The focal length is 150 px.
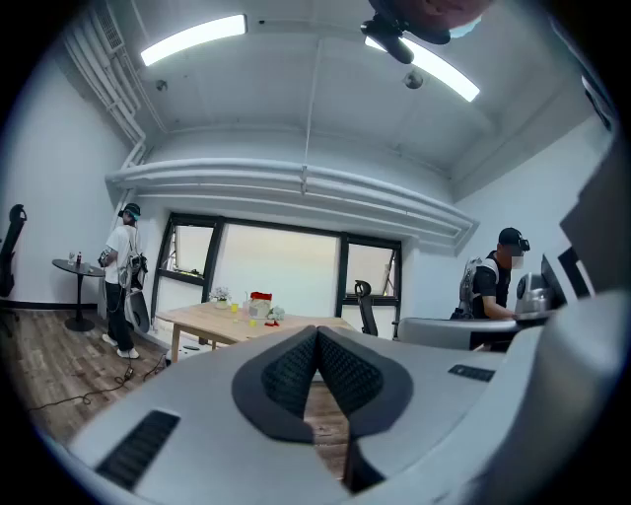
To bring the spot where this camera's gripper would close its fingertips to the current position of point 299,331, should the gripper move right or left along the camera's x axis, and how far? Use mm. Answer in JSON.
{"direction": "left", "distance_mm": 18}

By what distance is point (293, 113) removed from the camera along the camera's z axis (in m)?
1.609

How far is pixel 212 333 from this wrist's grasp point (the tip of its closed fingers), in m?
0.866

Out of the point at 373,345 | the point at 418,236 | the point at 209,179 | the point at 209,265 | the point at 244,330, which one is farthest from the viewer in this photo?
the point at 418,236

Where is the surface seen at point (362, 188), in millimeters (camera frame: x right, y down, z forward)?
(504, -632, 1437)

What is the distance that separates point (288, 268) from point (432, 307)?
202.5 cm

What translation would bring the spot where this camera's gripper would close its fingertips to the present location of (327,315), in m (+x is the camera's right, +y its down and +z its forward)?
(0.169, 0.774, 1.663)

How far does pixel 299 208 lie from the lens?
1.670 m

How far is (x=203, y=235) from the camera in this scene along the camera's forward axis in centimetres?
179.7

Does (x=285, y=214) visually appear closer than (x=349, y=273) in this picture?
Yes

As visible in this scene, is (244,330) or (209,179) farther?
(209,179)

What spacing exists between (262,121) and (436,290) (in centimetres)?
348.3

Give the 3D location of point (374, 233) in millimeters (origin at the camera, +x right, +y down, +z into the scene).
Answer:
(797, -216, 1870)

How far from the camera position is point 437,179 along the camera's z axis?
2.036m

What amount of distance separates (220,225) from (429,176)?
3.350 meters

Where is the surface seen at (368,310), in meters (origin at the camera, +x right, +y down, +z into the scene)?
(0.470, 0.525, 1.186)

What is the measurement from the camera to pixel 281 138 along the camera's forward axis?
1.736 metres

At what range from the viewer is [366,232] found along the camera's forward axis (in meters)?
1.879

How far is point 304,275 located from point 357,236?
0.892 m

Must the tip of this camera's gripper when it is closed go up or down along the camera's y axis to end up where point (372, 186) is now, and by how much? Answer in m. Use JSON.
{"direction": "up", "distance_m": 0.641}

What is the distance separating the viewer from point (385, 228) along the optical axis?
69.37 inches

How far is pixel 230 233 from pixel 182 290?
1.007 metres

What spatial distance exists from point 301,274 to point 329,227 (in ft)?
2.301

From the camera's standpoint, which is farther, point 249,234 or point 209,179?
point 249,234

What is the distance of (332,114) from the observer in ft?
5.301

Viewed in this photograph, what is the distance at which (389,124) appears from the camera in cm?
160.3

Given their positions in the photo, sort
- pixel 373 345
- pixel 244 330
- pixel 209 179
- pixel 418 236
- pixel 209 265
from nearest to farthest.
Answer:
pixel 373 345
pixel 244 330
pixel 209 179
pixel 209 265
pixel 418 236
